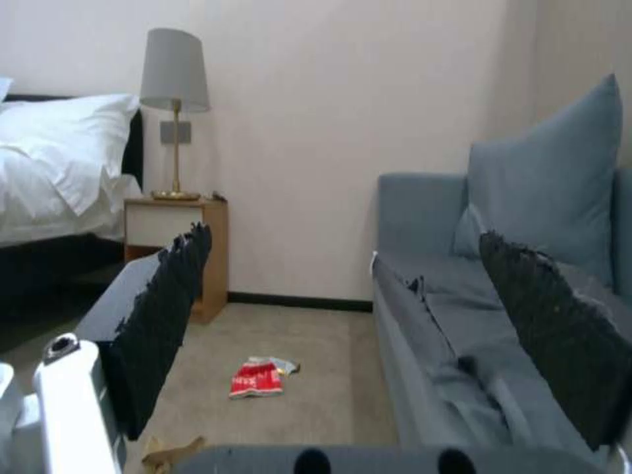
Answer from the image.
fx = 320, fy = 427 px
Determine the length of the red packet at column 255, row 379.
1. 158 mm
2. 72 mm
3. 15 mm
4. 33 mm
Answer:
1. 158 mm
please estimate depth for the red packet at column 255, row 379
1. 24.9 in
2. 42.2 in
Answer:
2. 42.2 in
